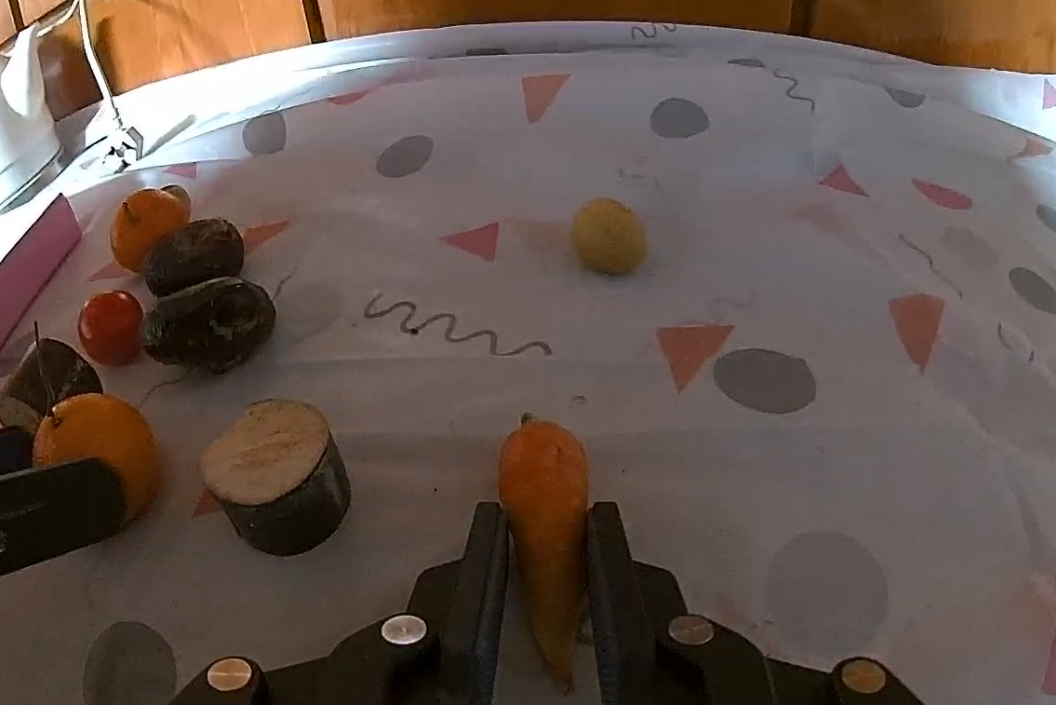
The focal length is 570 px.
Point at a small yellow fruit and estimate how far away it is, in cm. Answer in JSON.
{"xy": [606, 231], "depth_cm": 19.3}
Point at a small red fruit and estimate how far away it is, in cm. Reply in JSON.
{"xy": [110, 319], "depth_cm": 16.8}
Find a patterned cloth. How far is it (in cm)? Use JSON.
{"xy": [911, 395], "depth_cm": 15.1}
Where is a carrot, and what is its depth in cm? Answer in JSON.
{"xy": [544, 463], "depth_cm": 12.3}
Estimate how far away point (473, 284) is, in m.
0.200
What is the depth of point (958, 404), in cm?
14.7
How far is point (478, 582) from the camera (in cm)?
9.2
